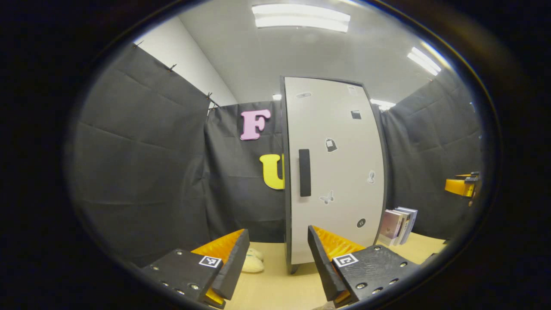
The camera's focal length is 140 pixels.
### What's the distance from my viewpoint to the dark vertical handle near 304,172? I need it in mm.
The dark vertical handle near 304,172 sits about 404 mm away.

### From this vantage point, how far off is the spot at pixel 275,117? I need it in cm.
Roughly 124.0 cm.

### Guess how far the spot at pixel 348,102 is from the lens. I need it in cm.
That's 45.0 cm.

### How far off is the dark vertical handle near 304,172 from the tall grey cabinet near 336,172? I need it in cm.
The distance is about 10.9 cm.

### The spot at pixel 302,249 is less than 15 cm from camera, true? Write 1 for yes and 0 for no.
0

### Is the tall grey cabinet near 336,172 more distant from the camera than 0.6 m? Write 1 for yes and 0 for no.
0

